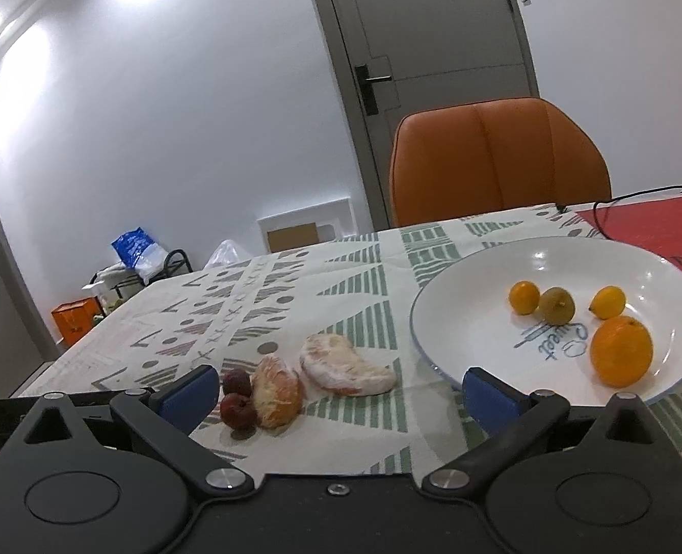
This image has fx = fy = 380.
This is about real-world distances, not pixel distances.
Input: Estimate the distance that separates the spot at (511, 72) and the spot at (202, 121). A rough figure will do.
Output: 5 feet
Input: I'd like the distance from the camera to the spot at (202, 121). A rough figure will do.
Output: 5 feet
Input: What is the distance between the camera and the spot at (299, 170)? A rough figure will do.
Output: 6 feet
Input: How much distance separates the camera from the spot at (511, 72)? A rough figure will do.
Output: 5 feet
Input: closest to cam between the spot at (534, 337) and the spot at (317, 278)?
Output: The spot at (534, 337)
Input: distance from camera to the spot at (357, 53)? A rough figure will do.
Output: 5 feet
